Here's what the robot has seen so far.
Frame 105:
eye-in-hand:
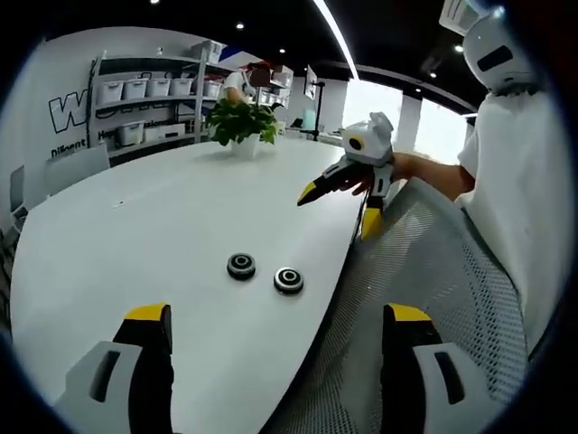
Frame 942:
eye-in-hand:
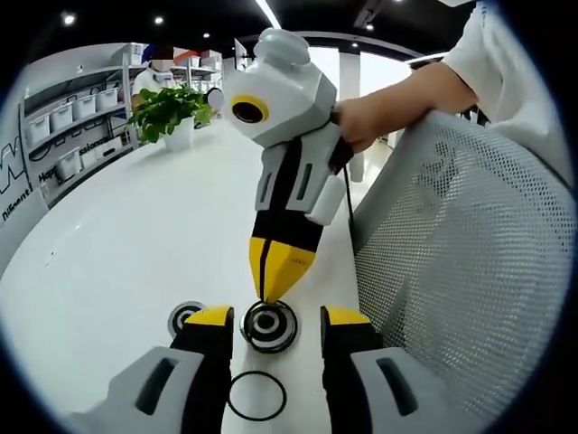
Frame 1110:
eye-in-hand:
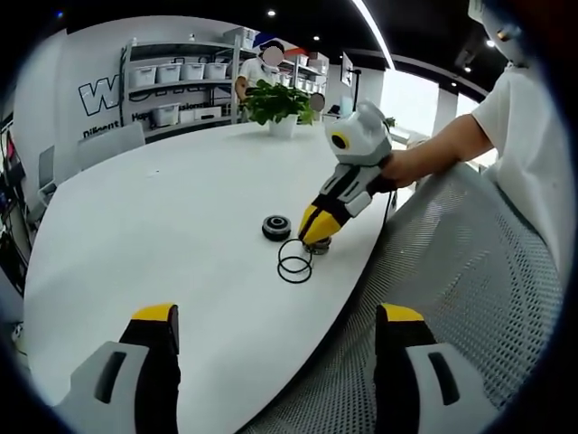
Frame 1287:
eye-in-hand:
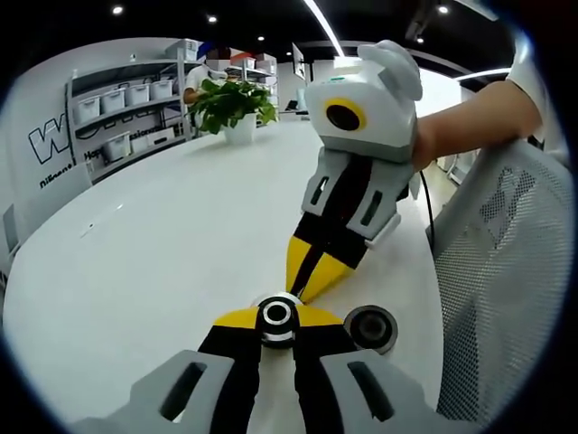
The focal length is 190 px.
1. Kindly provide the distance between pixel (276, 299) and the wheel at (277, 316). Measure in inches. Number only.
0.5
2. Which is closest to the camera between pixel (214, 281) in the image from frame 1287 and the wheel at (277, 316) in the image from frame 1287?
wheel at (277, 316) in the image from frame 1287
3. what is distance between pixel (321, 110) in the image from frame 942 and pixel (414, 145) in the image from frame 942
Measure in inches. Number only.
5.7
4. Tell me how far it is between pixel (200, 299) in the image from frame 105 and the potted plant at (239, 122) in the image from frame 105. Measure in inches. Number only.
31.7
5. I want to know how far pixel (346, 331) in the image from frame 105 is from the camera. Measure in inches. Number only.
8.1
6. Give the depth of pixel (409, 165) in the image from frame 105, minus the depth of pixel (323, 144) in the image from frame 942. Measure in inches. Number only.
6.8
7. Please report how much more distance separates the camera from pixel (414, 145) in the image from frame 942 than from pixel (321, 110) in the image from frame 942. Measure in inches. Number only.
2.6
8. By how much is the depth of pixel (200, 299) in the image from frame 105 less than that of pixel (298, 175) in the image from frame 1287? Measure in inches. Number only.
6.4
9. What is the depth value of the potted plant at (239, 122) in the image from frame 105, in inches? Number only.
31.2
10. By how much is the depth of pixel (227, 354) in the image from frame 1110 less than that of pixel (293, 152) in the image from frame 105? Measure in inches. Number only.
41.3
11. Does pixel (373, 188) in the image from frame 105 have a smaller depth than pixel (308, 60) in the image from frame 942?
No.
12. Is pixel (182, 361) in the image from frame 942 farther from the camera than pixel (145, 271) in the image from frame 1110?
No.
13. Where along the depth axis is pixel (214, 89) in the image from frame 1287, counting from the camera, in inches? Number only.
24.1
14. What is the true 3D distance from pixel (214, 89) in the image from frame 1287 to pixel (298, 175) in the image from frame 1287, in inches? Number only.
23.5
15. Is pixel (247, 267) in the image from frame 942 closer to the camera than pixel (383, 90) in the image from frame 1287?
No.
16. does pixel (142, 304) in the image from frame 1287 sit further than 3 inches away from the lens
Yes.
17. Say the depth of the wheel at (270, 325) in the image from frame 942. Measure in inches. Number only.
5.1
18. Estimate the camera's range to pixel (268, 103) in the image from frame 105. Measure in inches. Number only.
139.7
